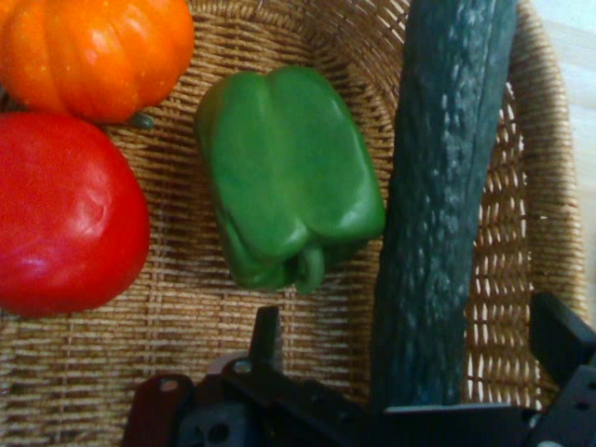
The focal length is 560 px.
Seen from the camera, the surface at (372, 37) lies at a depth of 27.1 cm.
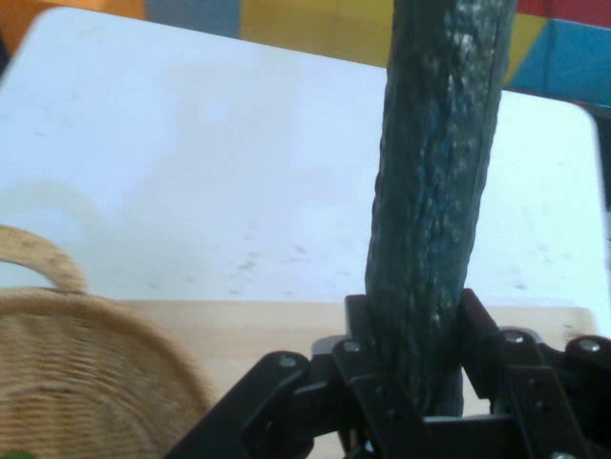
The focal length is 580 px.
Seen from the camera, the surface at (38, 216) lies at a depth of 46.7 cm.
